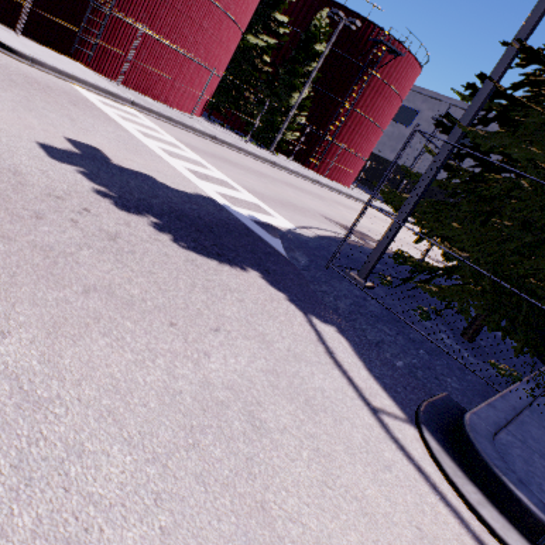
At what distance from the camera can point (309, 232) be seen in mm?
12660

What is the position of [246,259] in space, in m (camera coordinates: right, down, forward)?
(-0.46, -0.24, 7.42)

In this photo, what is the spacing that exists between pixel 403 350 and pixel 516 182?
14.3 ft

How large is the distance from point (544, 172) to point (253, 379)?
6.88m

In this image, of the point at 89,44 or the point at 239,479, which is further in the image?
the point at 89,44

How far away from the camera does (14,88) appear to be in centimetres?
939

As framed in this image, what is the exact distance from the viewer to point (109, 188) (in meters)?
6.80

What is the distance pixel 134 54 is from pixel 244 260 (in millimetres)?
19131

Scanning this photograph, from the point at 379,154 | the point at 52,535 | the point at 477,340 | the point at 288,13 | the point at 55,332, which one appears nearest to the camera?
the point at 52,535

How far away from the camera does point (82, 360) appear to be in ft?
10.4

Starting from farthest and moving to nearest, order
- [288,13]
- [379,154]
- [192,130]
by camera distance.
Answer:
[379,154] → [288,13] → [192,130]

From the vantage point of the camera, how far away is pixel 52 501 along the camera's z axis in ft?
7.34

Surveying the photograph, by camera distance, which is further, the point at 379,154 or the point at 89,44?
the point at 379,154

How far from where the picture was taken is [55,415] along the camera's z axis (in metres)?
2.66

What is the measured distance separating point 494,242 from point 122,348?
7.38m

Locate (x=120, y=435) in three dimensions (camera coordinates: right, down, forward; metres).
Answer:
(-0.96, 1.01, 2.84)

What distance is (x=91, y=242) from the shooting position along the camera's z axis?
191 inches

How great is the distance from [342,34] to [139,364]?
3746cm

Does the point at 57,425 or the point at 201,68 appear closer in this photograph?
the point at 57,425

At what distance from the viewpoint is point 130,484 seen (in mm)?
2593

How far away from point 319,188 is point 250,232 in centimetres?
1943

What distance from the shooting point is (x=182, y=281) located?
5.30 metres

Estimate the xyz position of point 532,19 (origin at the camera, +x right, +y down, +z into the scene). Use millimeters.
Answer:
(4475, -4447, 8173)
